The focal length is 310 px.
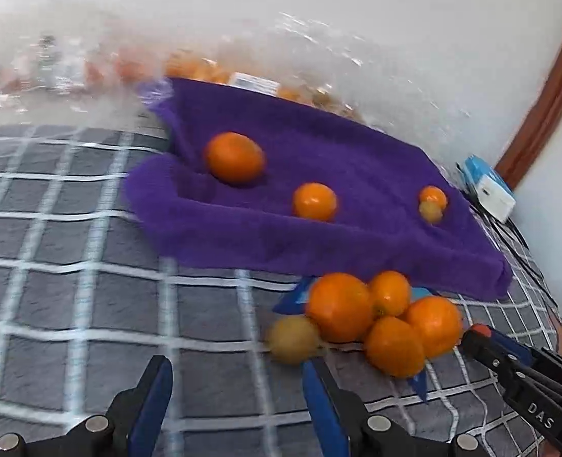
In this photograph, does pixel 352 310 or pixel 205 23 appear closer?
pixel 352 310

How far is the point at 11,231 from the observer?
0.134m

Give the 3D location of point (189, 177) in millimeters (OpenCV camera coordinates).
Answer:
(-55, -32, 186)

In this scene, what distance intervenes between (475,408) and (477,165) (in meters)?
0.509

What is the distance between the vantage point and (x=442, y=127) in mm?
464

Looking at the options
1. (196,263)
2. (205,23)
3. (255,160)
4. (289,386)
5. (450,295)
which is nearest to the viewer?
(289,386)

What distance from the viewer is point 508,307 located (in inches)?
11.37

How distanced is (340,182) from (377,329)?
0.544ft

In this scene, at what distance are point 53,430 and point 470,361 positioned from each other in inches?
10.79

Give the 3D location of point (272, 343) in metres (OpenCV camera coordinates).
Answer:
(-0.003, 0.054, 0.143)

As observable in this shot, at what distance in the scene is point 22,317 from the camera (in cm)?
10.5

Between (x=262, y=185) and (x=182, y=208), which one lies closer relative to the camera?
(x=182, y=208)

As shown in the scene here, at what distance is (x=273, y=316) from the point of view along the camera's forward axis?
16.4 cm

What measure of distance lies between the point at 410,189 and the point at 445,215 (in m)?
0.054

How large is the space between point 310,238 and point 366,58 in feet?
1.229

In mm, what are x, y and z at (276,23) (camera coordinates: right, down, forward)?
(5, -268, 346)

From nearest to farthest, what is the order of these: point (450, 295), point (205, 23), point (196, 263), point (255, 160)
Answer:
point (196, 263)
point (255, 160)
point (450, 295)
point (205, 23)

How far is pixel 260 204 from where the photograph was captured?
0.728 feet

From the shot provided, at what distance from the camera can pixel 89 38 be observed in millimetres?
238

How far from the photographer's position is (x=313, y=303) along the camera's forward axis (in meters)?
0.159

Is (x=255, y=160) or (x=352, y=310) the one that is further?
(x=255, y=160)

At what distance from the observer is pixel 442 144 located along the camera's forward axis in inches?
19.17

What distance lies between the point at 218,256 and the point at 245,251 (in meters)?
0.015
